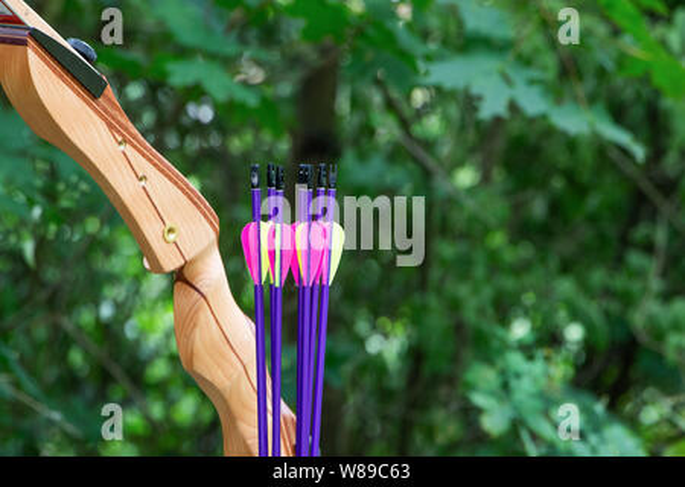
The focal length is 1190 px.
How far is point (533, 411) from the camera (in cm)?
130.1
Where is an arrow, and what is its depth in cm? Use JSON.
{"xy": [326, 282], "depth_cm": 88.8}
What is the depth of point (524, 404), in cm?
131.5
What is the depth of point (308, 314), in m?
0.891
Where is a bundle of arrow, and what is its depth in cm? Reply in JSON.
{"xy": [312, 296], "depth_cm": 89.1}
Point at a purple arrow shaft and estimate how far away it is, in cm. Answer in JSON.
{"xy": [300, 340], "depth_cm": 89.6}
